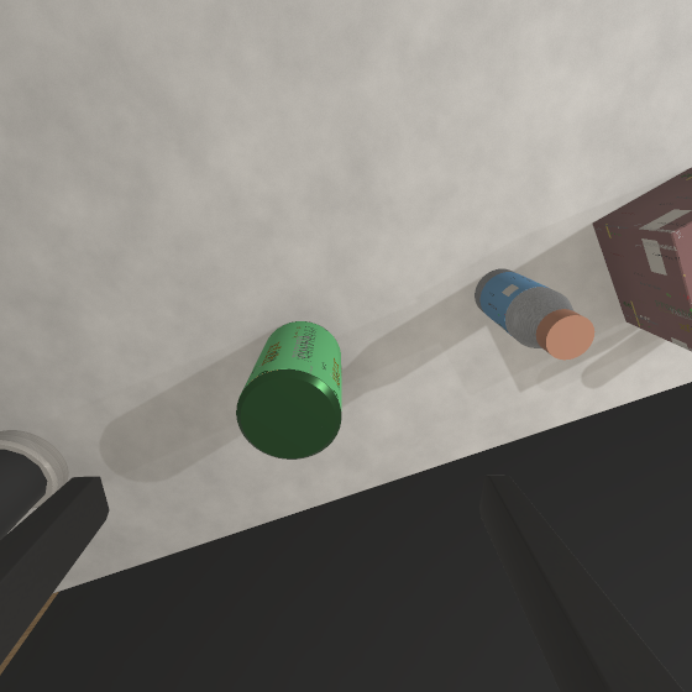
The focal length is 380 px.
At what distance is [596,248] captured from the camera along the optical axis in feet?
1.07

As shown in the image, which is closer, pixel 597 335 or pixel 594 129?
pixel 594 129

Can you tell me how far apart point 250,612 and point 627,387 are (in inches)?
30.39

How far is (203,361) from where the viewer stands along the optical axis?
36.3 cm

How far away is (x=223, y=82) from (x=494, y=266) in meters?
0.26

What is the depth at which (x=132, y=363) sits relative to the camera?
1.191ft

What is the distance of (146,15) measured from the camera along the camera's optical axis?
0.26m

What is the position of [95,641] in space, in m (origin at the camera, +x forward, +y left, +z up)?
(0.833, 0.555, -0.656)

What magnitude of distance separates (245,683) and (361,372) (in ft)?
2.06

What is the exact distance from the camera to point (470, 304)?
1.133ft

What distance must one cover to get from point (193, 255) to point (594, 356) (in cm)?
38.8

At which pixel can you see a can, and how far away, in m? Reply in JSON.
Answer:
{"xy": [293, 393], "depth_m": 0.253}

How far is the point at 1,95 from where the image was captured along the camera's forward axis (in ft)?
0.92

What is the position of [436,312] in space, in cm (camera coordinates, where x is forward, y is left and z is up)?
(34.8, -8.4, 3.1)

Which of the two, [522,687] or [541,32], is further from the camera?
[522,687]

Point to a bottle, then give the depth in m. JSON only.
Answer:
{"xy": [534, 314], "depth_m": 0.251}

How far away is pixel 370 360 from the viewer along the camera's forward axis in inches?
14.38

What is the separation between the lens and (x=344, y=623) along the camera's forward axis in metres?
0.65

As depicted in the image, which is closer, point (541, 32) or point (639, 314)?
point (541, 32)
